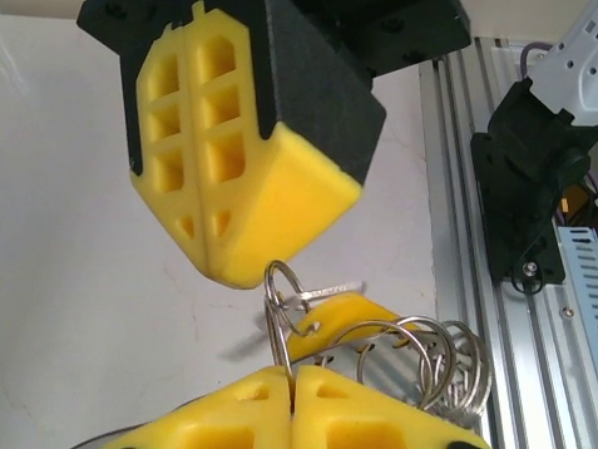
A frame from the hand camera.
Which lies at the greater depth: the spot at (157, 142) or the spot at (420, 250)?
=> The spot at (420, 250).
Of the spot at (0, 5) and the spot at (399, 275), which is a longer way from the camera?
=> The spot at (0, 5).
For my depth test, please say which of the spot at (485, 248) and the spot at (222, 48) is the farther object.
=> The spot at (485, 248).
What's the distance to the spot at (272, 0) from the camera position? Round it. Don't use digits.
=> Ten centimetres.
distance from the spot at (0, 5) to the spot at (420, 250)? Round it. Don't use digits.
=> Seventy-five centimetres.
